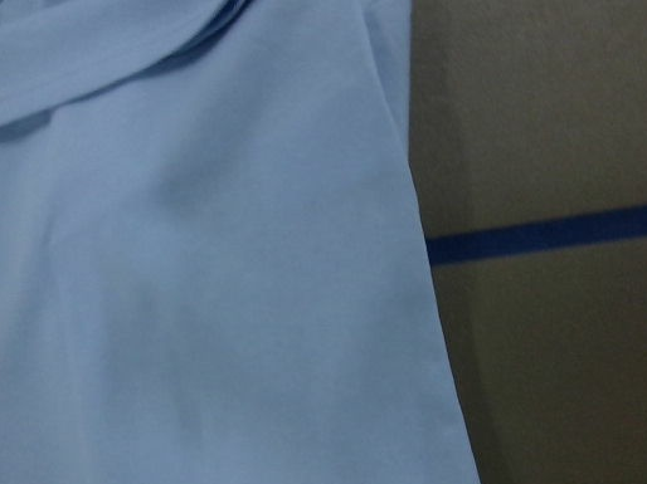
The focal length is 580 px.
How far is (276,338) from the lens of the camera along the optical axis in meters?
0.204

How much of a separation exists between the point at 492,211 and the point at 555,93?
0.044 m

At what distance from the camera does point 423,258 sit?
19.4 centimetres

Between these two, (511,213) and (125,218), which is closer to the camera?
(511,213)

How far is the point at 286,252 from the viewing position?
20.7 cm

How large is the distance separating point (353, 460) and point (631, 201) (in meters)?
0.122

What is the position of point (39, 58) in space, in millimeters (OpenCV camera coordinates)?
(-123, -80, 248)

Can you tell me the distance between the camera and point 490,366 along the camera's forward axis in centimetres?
19.0

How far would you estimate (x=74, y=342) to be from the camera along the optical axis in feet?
0.739

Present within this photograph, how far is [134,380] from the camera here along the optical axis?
21.6 centimetres

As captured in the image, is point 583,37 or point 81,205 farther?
point 81,205

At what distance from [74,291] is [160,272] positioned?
4.0cm

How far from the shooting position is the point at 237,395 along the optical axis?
20.6cm

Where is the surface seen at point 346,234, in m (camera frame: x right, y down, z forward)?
(0.008, -0.003, 0.201)

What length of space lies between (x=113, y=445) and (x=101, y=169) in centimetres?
10.7

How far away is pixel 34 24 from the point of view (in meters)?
0.252

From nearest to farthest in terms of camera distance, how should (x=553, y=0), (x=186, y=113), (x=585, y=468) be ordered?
(x=585, y=468)
(x=553, y=0)
(x=186, y=113)

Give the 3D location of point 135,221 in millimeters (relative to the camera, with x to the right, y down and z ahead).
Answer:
(-73, -8, 223)

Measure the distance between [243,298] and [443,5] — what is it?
0.418ft

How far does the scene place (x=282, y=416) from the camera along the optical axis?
20.1 cm

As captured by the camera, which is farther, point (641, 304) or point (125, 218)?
point (125, 218)

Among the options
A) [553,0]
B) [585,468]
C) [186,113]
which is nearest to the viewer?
[585,468]

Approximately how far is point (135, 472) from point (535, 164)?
0.178 meters
